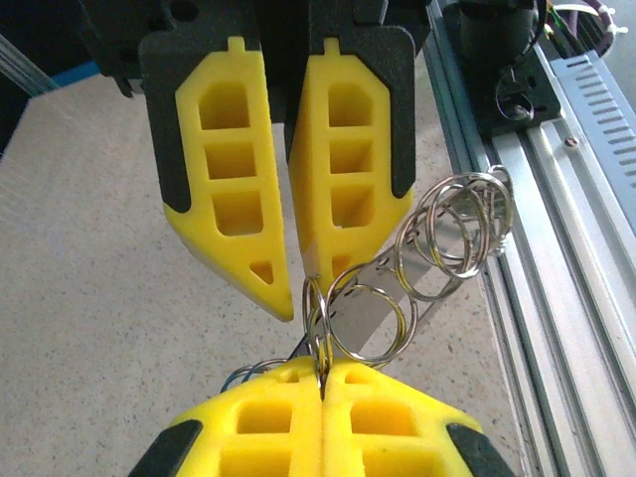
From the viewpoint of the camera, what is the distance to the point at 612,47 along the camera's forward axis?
1.179ft

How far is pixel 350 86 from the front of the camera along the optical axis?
90 mm

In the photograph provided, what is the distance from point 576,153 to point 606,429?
8.34 inches

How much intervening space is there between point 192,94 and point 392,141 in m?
0.046

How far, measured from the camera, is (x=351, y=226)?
103 millimetres

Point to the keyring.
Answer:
[321,337]

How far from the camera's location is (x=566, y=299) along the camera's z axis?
0.277 m

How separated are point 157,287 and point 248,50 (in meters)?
0.371

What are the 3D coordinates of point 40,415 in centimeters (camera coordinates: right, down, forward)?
(-27.8, 17.8, 38.3)

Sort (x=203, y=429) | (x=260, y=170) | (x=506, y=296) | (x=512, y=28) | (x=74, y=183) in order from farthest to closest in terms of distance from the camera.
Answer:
(x=74, y=183) → (x=512, y=28) → (x=506, y=296) → (x=260, y=170) → (x=203, y=429)

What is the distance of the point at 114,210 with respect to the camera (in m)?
0.492

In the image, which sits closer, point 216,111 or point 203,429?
point 203,429

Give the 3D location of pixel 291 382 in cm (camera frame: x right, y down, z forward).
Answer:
(-0.5, 3.0, 8.0)

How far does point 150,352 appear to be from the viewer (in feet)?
1.226

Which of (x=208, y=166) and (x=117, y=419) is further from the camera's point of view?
(x=117, y=419)

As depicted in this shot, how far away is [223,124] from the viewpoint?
0.305ft

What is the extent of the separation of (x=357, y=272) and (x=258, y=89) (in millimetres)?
48

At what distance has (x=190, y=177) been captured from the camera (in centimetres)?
8.4
